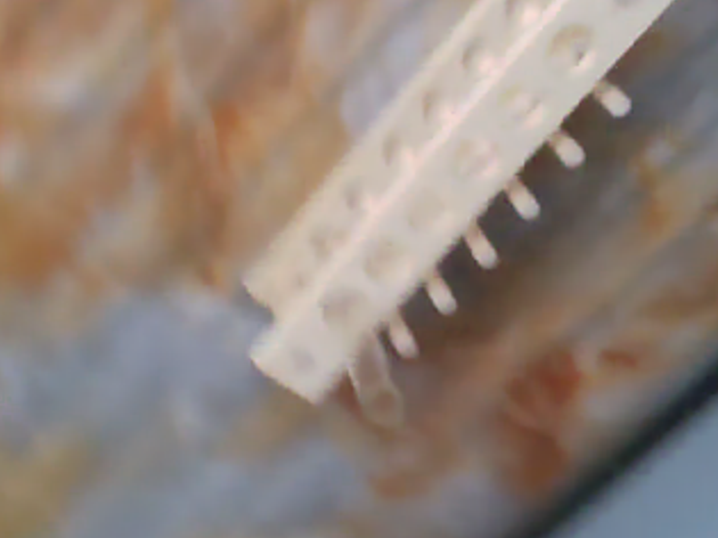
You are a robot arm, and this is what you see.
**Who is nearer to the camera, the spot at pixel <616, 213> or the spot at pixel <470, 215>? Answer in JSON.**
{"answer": "spot at pixel <470, 215>"}

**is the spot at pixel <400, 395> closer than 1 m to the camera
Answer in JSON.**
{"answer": true}

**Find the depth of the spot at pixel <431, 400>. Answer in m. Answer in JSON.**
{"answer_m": 0.597}

